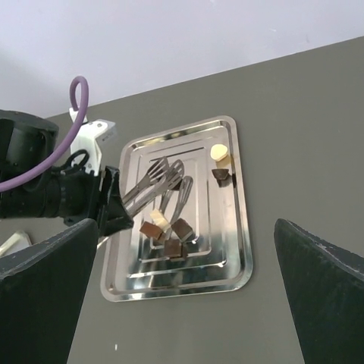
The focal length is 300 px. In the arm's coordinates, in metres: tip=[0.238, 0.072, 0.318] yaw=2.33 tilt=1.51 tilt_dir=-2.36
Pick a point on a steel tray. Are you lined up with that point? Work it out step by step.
Steel tray: at (242, 227)
Going straight down, the gripper lands at: (271, 331)
Gap right in the image ≈ -0.021 m
Gap up in the image ≈ 0.151 m
Image right, in the arm's axes = (cos(yaw), sin(yaw)) = (cos(2.33), sin(2.33)) = (-0.688, 0.725)
Image up, in the arm's axes = (-sin(yaw), cos(yaw)) = (-0.725, -0.688)
Move = gap right × image right + gap up × image up = -0.021 × (-0.688, 0.725) + 0.151 × (-0.725, -0.688) = (-0.095, -0.119) m
Goal = tip + move = (0.238, 0.072) + (-0.095, -0.119) = (0.143, -0.047) m
Distance to move = √((-0.095)² + (-0.119)²) = 0.152 m
Lined up (within 0.02 m)? 0.152 ≥ 0.02, so no
